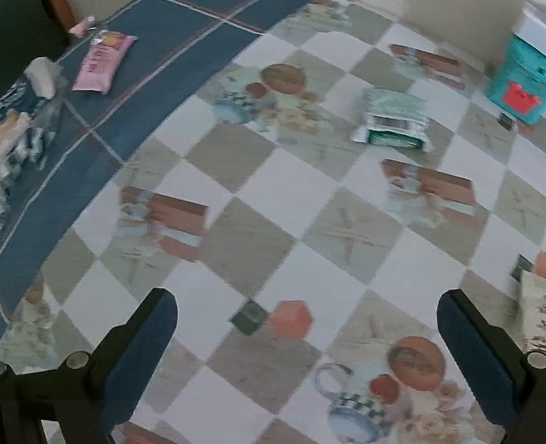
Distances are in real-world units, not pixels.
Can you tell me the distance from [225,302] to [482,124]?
31.5 centimetres

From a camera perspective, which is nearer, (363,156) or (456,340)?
(456,340)

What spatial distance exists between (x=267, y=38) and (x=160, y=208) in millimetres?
238

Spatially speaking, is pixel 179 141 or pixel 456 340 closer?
pixel 456 340

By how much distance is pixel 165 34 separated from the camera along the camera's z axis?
14.57 inches

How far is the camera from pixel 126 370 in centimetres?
7.4

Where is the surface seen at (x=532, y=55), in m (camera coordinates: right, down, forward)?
(0.260, -0.167, 0.217)

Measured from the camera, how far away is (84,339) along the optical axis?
23.9cm

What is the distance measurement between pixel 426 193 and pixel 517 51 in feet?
0.611

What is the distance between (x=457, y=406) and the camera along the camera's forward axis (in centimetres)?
19.9

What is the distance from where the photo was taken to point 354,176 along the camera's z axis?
27.6 cm

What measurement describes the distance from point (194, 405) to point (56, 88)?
0.390 m

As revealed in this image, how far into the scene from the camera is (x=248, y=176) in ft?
0.925

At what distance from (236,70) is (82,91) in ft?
0.691

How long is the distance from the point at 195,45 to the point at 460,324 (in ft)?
1.314

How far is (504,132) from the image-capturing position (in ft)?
0.927

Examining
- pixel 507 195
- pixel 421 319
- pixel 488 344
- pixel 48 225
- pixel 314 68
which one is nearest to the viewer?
pixel 488 344

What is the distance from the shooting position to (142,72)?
0.345m

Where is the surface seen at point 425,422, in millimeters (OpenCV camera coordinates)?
(114, 160, 197)

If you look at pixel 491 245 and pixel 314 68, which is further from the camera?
pixel 314 68

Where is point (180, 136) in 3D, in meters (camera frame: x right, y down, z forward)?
(-0.093, -0.083, 0.303)

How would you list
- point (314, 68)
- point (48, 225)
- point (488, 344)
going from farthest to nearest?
point (314, 68) > point (48, 225) > point (488, 344)

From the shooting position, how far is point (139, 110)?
1.053ft
